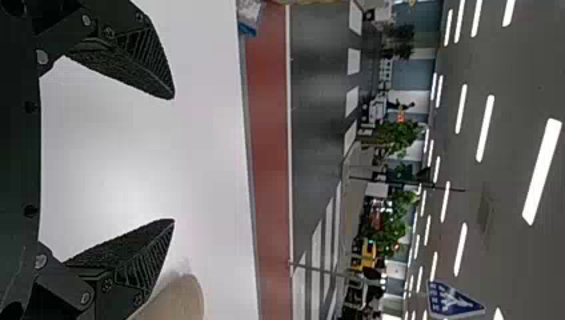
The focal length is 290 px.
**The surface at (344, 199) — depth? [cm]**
around 713.7 cm

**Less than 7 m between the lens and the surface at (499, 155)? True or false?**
true

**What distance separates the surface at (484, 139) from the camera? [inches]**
around 214.1 in

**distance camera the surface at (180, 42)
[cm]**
around 33.4 cm

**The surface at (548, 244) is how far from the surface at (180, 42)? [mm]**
around 4179 mm

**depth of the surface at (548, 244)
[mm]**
around 3073 mm

